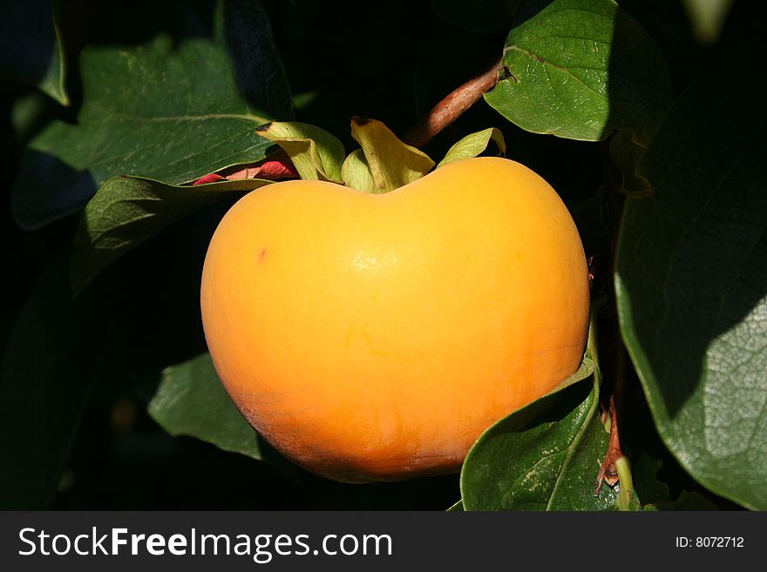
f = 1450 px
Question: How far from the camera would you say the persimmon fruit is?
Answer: The persimmon fruit sits about 10.1 in away.

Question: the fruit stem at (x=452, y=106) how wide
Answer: Maybe 0.2 in.

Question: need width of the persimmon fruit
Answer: About 2.7 in.

